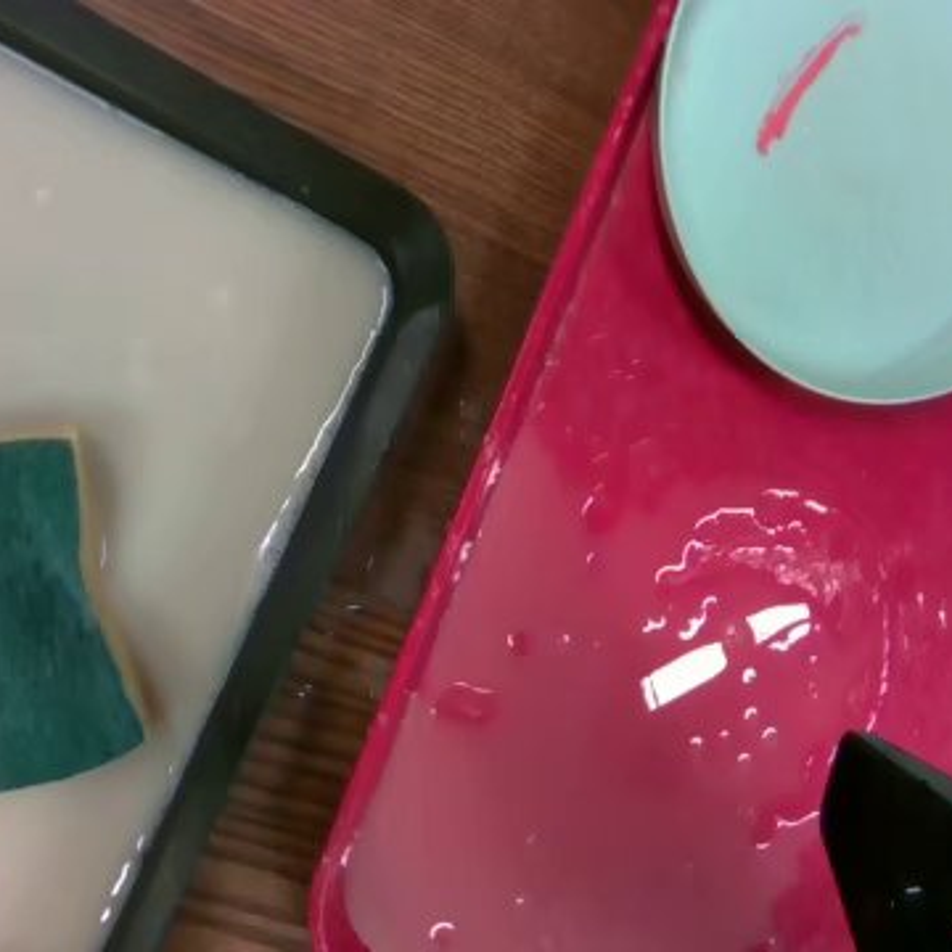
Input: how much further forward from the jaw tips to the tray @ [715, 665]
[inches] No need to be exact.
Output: 7in.
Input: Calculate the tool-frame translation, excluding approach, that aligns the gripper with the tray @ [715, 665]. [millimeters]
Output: It's 114mm right and 123mm down.
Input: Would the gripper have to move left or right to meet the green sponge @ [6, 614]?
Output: My answer: left.
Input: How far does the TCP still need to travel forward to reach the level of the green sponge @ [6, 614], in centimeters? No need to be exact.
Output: 12cm more.
